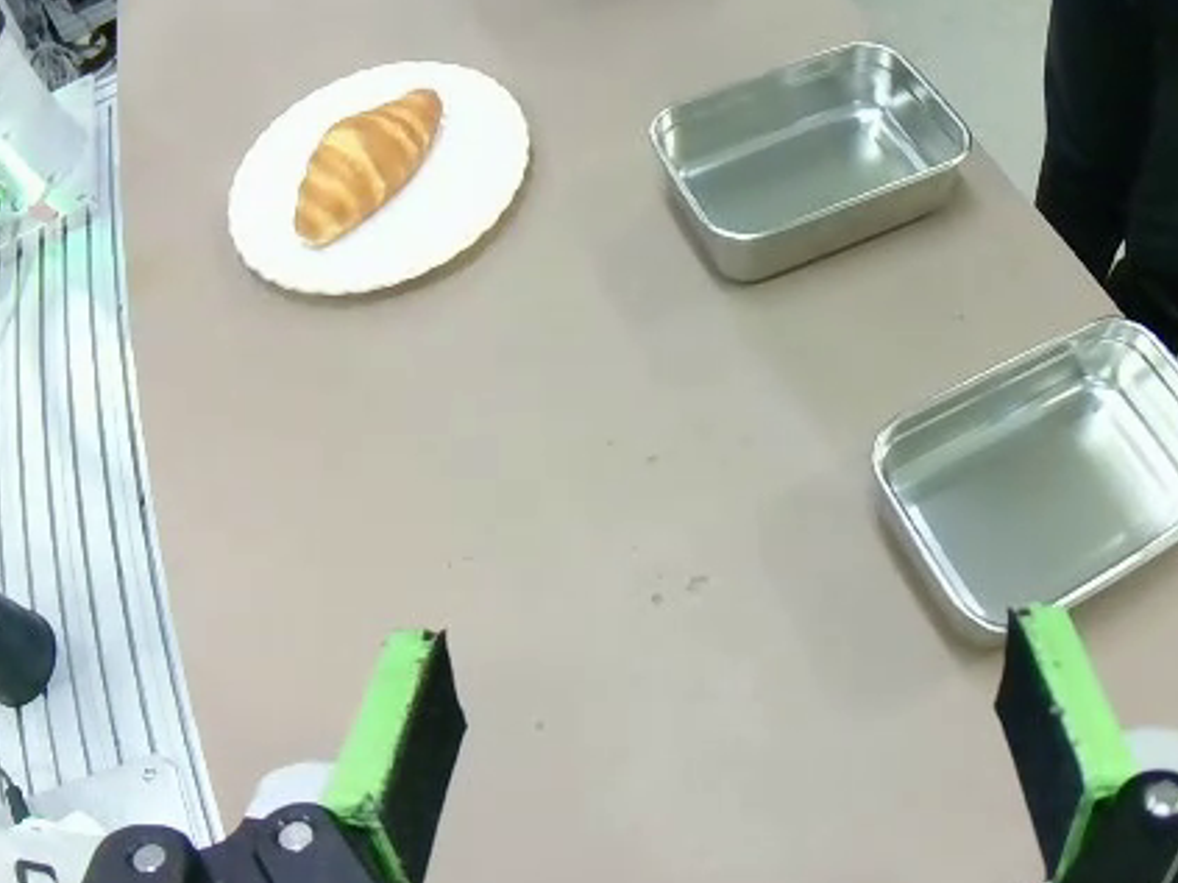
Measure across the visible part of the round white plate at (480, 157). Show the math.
Real size ≈ 22.3 cm
Edge pixels: (237, 248), (519, 107)
Size in the image = √((519 − 237)² + (248 − 107)²) = 315 px
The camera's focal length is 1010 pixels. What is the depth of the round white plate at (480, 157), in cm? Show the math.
Distance = focal length × real size / size in the image = 1010 × 22.3 / 315 = 71.5 cm
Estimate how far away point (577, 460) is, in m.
0.56
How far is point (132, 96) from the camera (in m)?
0.78
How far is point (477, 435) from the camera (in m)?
0.57
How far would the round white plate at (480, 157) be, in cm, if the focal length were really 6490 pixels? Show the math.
Distance = focal length × real size / size in the image = 6490 × 22.3 / 315 = 459.5 cm
